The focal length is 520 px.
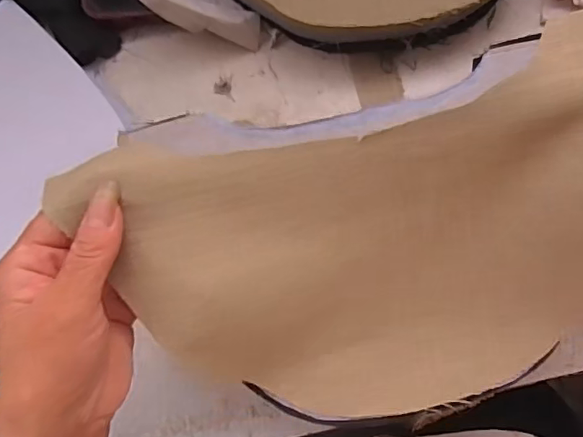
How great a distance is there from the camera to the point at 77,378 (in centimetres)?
24.5

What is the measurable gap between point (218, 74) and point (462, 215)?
25.3 centimetres

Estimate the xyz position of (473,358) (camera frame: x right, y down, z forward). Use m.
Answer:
(0.104, 0.080, 0.282)

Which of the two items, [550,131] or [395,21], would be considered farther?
[395,21]

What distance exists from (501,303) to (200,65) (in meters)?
0.296

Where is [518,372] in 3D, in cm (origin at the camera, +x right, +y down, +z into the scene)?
(12.9, 8.8, 27.8)

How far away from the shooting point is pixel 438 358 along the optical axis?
0.286 m

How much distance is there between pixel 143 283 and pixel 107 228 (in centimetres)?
3.2

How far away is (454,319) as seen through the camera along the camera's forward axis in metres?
0.280

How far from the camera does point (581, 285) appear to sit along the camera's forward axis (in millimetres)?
250

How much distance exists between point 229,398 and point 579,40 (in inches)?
12.19

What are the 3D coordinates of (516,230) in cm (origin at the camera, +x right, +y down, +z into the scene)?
(11.4, 0.6, 24.6)

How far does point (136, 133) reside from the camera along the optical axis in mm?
357

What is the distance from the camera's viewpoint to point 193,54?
0.433 meters

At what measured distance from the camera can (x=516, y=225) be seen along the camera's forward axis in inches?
9.61

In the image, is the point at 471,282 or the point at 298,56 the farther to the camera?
the point at 298,56

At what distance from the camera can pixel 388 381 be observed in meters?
0.296

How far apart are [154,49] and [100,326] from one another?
26.1 cm

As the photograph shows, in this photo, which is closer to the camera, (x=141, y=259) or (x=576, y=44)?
(x=576, y=44)

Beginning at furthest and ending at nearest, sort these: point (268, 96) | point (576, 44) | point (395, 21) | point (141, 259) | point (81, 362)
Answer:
point (268, 96)
point (395, 21)
point (141, 259)
point (81, 362)
point (576, 44)

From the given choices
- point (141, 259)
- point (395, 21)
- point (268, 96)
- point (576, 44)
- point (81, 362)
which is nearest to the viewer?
point (576, 44)

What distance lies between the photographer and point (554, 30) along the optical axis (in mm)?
219

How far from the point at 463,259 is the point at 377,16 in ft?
0.645
